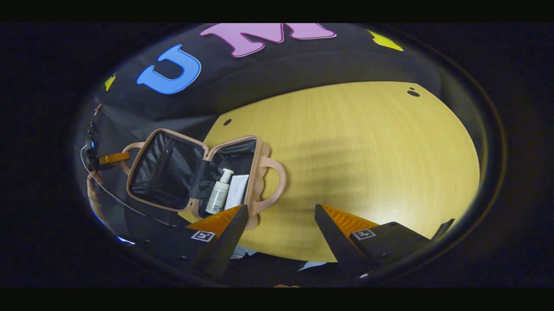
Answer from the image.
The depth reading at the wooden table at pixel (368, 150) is 24 centimetres.
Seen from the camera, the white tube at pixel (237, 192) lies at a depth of 35 centimetres.
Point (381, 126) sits 24 centimetres from the camera.
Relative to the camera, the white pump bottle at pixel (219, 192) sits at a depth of 36 centimetres.
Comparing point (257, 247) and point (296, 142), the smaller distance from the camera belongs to point (257, 247).
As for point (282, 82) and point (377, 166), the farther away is point (282, 82).
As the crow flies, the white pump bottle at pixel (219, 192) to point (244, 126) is 30 centimetres.
